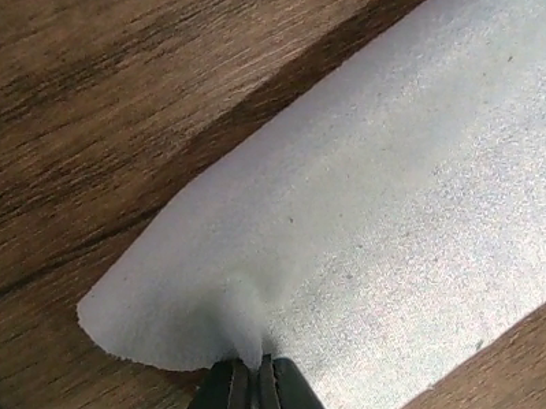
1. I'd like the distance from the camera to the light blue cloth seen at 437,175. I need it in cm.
Approximately 9.1 cm
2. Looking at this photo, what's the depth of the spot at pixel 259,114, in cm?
Approximately 8.0 cm
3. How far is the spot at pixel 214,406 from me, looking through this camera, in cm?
Approximately 7.2 cm
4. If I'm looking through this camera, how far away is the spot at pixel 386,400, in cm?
Approximately 11.0 cm
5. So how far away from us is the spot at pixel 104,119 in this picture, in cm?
Approximately 7.3 cm
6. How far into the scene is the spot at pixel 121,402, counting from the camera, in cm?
Approximately 9.1 cm
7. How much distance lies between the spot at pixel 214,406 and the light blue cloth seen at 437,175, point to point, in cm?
Approximately 5.1 cm
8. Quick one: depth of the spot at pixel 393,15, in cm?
Approximately 8.2 cm
